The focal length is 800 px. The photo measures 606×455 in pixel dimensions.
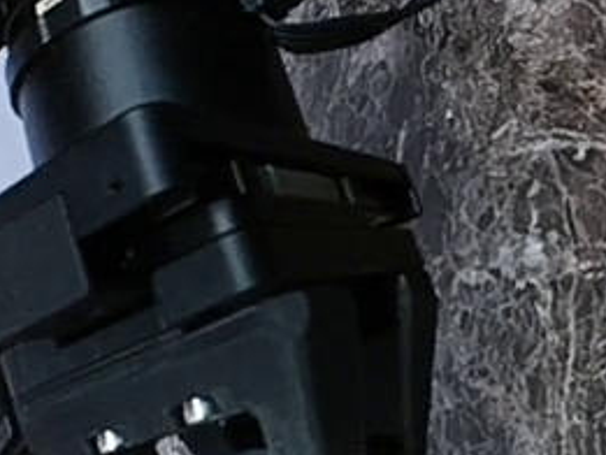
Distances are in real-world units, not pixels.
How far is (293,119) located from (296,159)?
0.024 meters

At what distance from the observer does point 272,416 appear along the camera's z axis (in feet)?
0.395

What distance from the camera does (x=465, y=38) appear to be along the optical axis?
32.2cm

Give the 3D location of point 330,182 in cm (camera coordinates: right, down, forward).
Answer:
(0.5, -0.8, 14.7)

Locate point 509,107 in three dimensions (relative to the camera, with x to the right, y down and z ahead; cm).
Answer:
(7.8, -4.6, 29.4)

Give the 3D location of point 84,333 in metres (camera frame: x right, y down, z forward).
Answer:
(-0.037, 0.018, 0.131)

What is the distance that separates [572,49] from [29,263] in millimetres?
221

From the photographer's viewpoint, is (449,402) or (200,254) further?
(449,402)

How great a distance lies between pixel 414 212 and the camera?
0.621 ft

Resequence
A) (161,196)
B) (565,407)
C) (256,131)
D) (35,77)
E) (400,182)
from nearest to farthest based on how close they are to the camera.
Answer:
(161,196) → (256,131) → (35,77) → (400,182) → (565,407)

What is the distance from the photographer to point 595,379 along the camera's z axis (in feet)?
0.792

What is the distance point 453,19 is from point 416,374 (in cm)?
21.2

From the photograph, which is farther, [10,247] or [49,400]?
[49,400]

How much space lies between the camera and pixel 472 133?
0.309 metres

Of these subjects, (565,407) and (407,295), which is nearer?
(407,295)

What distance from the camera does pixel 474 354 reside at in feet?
0.942

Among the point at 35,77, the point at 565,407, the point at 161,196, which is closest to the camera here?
the point at 161,196

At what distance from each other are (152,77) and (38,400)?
62 millimetres

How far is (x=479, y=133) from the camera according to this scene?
305 mm

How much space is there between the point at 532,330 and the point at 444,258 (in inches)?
2.13

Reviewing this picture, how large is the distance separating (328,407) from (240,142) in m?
0.043

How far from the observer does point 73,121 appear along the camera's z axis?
0.146m

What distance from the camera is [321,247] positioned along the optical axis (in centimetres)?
12.8
